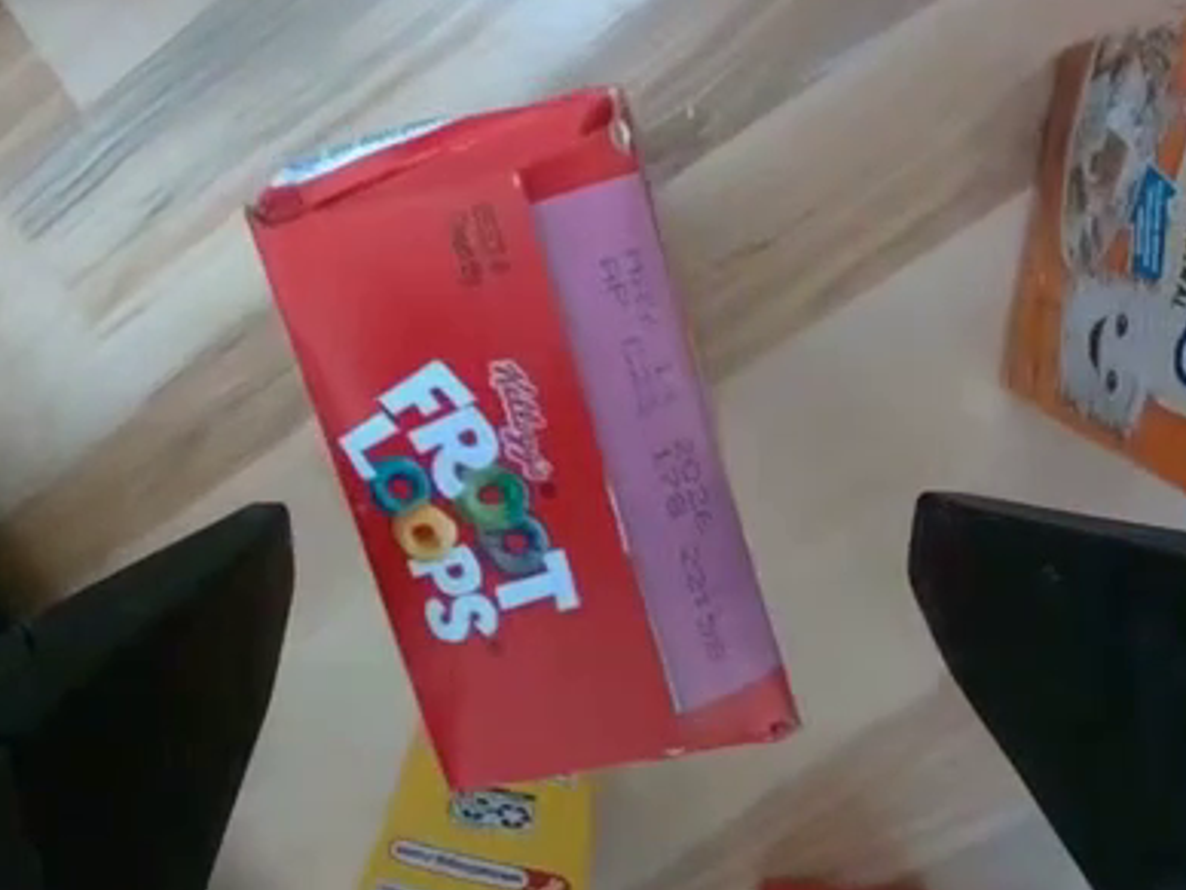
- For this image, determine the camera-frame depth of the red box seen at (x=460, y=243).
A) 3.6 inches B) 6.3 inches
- A
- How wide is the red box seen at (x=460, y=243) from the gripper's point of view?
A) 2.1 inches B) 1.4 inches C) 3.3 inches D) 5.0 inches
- B
